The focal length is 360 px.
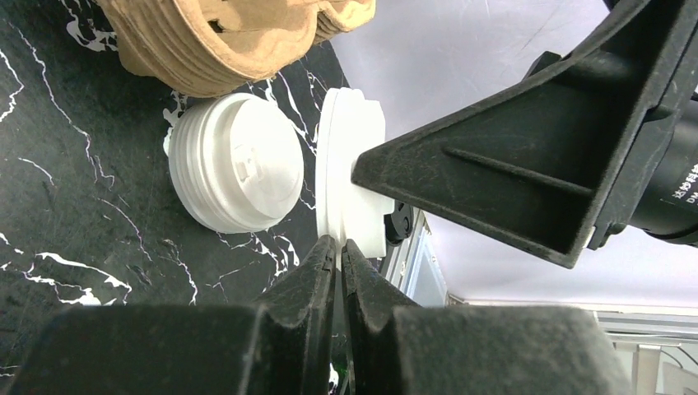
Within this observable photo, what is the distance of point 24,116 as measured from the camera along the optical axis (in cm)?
15.0

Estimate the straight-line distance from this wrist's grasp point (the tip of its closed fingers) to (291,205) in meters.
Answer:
0.10

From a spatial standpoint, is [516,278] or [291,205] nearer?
[291,205]

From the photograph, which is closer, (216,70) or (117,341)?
(117,341)

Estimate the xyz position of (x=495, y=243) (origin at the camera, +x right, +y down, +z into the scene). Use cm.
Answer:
(25.5, 7.2, 59.0)

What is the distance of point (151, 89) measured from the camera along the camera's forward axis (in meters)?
0.20

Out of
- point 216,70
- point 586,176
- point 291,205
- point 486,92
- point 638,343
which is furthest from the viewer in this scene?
point 638,343

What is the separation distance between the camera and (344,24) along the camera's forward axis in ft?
0.79

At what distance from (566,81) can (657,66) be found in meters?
0.02

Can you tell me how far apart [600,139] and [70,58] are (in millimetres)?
226

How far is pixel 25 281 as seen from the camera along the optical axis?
14.5cm

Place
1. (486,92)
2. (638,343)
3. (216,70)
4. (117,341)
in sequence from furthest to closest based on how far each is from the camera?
(638,343)
(486,92)
(216,70)
(117,341)

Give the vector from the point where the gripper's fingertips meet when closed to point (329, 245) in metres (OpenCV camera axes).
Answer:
(-0.002, -0.001, -0.018)

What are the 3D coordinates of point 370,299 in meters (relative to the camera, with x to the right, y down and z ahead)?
(0.006, 0.023, 0.081)

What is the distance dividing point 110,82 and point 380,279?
177 millimetres

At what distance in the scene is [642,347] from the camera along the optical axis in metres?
0.57

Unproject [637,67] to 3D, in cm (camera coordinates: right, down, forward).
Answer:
(8.9, -4.0, 10.6)

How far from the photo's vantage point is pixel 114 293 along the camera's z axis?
17.4cm

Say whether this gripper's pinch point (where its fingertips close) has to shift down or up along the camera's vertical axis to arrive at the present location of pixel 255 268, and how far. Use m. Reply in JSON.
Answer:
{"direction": "down", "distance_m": 0.032}

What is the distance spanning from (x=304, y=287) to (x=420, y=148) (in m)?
0.07

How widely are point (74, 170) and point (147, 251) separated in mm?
53

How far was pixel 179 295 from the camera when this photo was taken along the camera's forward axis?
205mm

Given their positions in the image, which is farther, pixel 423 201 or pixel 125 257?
pixel 125 257

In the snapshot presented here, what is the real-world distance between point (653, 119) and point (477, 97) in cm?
33.7

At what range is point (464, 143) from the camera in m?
0.13

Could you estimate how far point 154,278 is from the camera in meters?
0.19

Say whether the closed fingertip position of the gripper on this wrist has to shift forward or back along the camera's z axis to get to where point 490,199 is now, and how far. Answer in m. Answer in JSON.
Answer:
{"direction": "back", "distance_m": 0.023}
